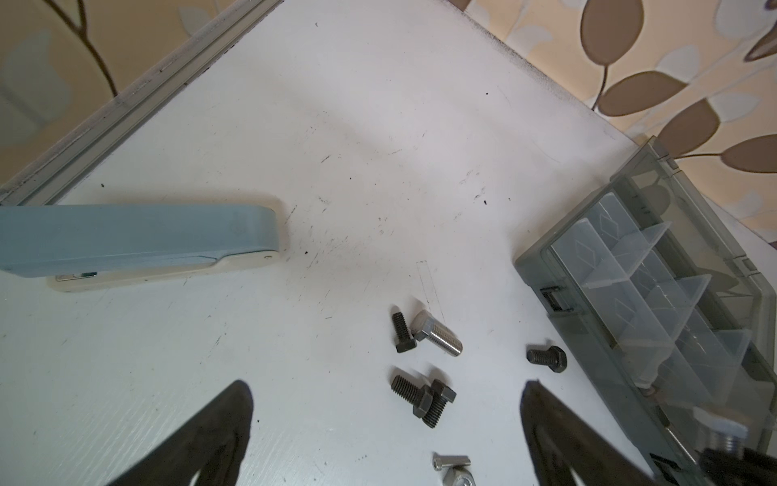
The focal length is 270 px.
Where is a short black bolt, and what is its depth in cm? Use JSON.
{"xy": [551, 358], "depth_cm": 27.8}
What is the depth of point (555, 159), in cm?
39.0
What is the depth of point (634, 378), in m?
0.262
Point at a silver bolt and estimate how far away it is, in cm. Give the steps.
Pixel: (427, 328)
Endpoints: (414, 319), (458, 355)
Size in the image = √((458 - 414)² + (355 - 319)²) = 57 px
Physical size ≈ 5.4 cm
Depth = focal length × physical size / size in the image = 270 × 5.4 / 57 = 25.6 cm
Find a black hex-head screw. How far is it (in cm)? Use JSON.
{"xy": [443, 393], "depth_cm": 23.3}
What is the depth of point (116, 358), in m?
0.194
